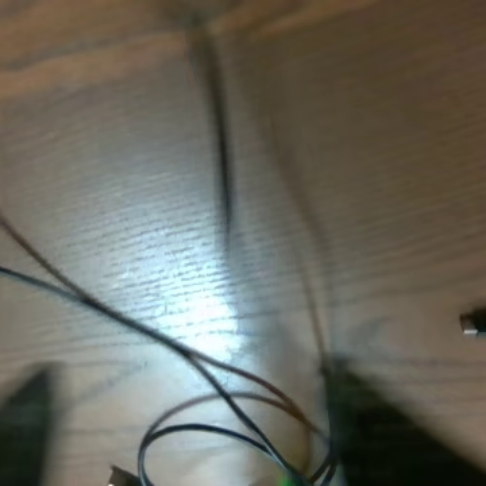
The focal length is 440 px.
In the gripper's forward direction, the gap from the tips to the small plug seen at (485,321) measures 155 millimeters.
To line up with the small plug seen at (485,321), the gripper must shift right.
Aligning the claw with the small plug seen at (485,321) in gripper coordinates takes 189 millimeters to the right and 87 millimeters down.
